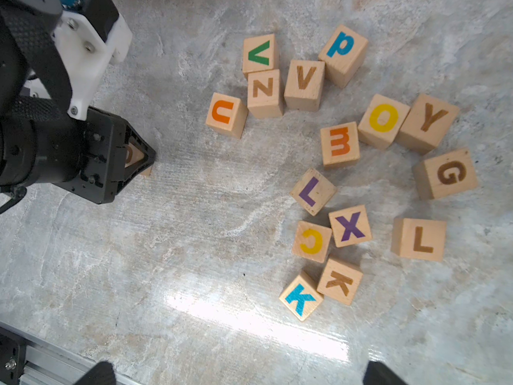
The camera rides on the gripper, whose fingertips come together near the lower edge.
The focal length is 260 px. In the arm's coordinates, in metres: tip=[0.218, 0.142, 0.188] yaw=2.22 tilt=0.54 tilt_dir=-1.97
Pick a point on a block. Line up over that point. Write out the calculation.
Block: pixel (430, 117)
Where the gripper would land: (294, 286)
Gap right in the image ≈ 0.105 m
Gap up in the image ≈ 0.129 m
Image right, in the arm's axes = (cos(yaw), sin(yaw)) = (cos(2.22), sin(2.22)) = (-0.605, 0.797)
Image up, in the arm's axes = (-sin(yaw), cos(yaw)) = (-0.797, -0.605)
Move = gap right · image right + gap up · image up = 0.105 · (-0.605, 0.797) + 0.129 · (-0.797, -0.605) = (-0.166, 0.006) m
Target = tip + move = (0.218, 0.142) + (-0.166, 0.006) = (0.052, 0.148) m
Distance to move = √((-0.166)² + 0.006²) = 0.166 m
Already lined up (within 0.02 m)? 0.166 ≥ 0.02, so no
